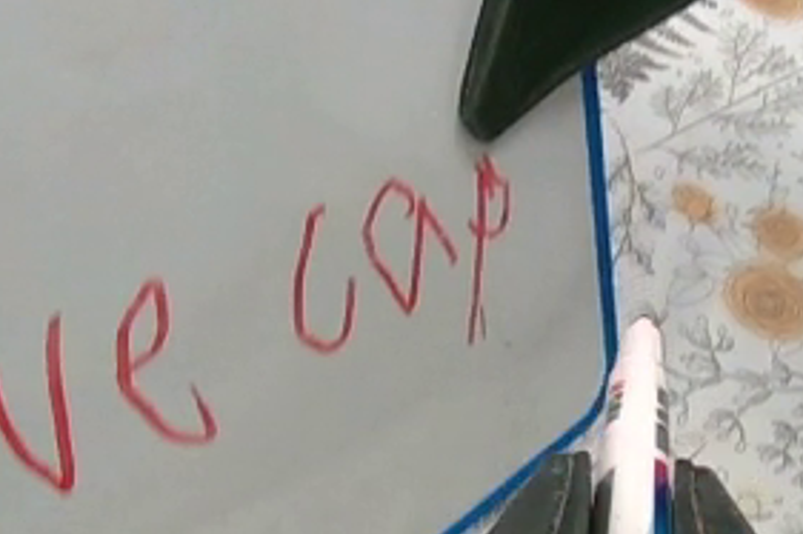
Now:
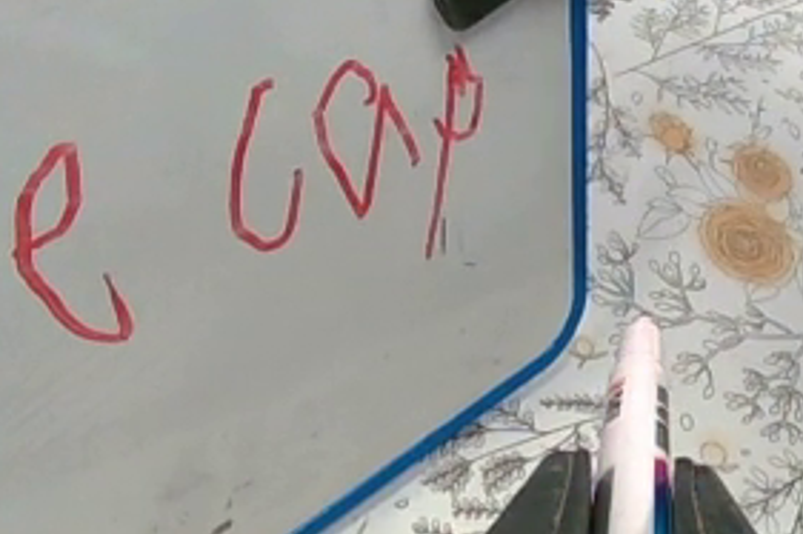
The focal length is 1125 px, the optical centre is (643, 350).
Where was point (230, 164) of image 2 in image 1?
[292, 280]
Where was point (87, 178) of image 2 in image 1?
[173, 306]
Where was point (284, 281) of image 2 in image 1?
[344, 377]
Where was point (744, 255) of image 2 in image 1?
[768, 313]
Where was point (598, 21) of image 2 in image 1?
[619, 103]
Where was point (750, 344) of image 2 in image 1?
[778, 397]
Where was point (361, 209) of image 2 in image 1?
[408, 307]
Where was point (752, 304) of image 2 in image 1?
[779, 359]
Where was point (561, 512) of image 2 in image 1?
on the gripper
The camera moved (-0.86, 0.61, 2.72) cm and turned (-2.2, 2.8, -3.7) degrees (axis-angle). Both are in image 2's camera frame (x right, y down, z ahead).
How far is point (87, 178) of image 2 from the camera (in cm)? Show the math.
In image 1: (173, 306)
Lens distortion: small
With the camera's turn undone = (173, 306) rotated by (2.2, -2.8, 3.7) degrees = (111, 228)
Parallax in y = 228 - 178 = 50 px
Pixels from centre = 228 - 350 = -122 px
Depth = (focal length × move down - pixels from centre × move ahead) / parallax = (1125 × 0.61 - (-122) × 2.72) / 50 = (686.25 - (-331.84)) / 50 = 1018.09 / 50 = 20.4 cm
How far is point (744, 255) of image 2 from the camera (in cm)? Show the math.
In image 1: (768, 313)
Lens distortion: small
With the camera's turn undone = (768, 313) rotated by (2.2, -2.8, 3.7) degrees = (716, 276)
Parallax in x = 716 - 744 = -28 px
Pixels from centre = 716 - 643 = 73 px
Depth = (focal length × move right - pixels from centre × move ahead) / parallax = (1125 × (-0.86) - 73 × 2.72) / (-28) = (-967.5 - 198.56) / (-28) = -1166.06 / (-28) = 41.6 cm
